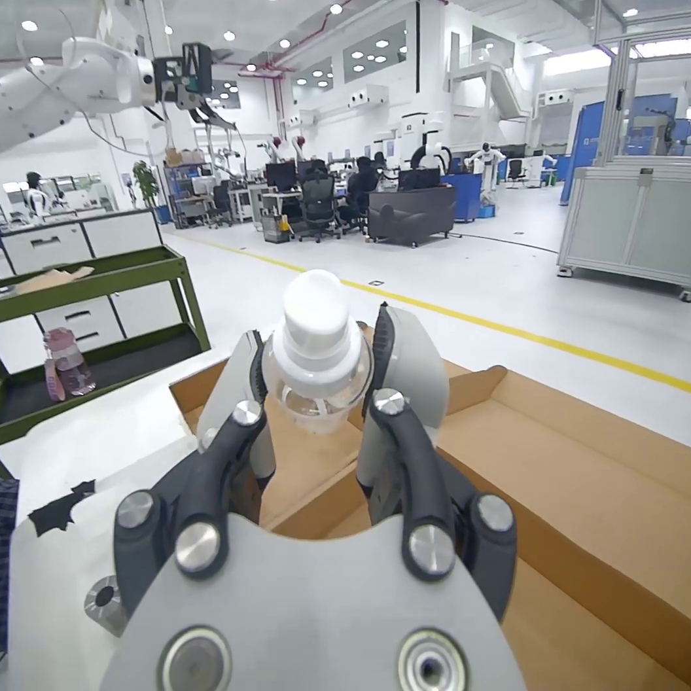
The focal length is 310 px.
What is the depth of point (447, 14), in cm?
409.1
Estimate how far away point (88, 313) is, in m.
1.80
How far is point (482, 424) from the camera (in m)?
0.42
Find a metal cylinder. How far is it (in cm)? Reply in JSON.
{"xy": [102, 605], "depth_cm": 27.0}
